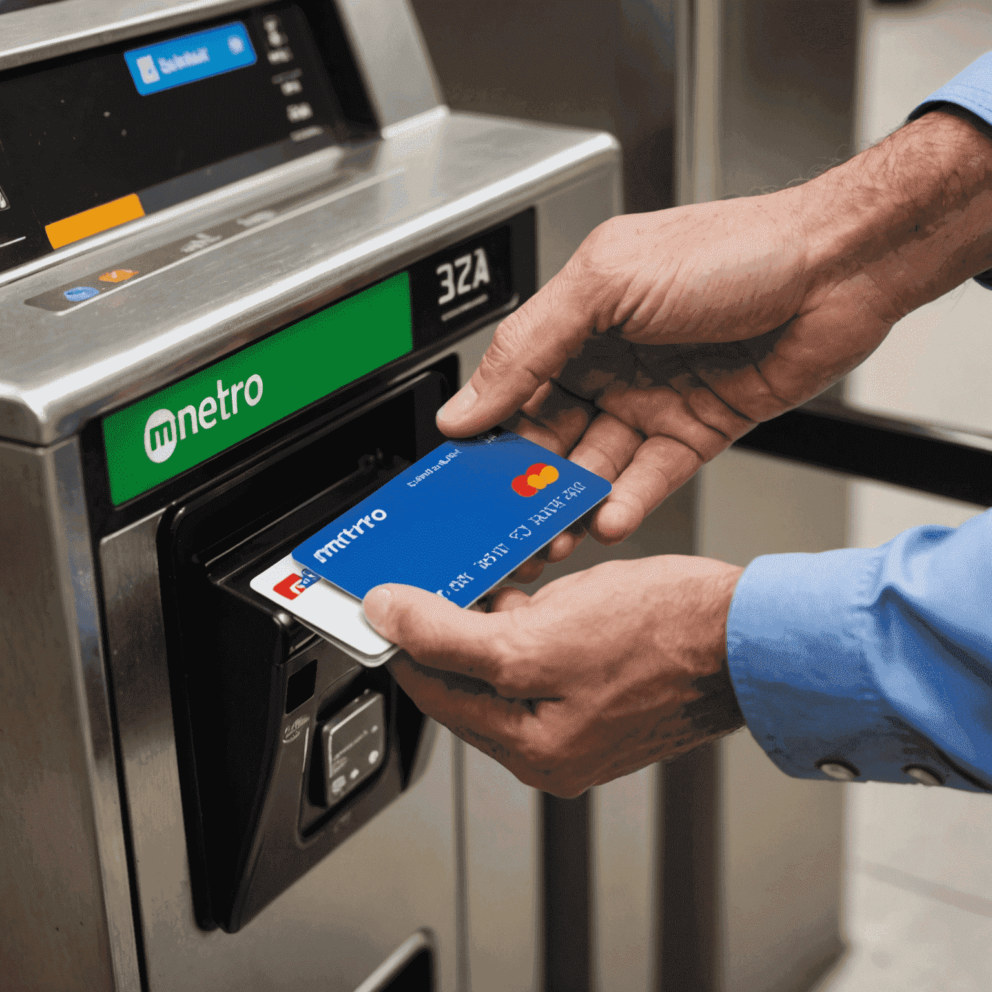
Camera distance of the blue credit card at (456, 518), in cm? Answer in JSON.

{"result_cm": 61.5}

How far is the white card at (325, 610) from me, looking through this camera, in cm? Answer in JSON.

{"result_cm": 58.2}

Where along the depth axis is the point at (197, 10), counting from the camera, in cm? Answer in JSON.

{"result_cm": 63.6}

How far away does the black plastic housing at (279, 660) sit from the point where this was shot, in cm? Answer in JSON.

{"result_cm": 58.6}

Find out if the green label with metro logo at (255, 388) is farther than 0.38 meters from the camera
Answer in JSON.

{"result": true}

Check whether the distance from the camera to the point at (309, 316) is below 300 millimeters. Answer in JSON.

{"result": false}

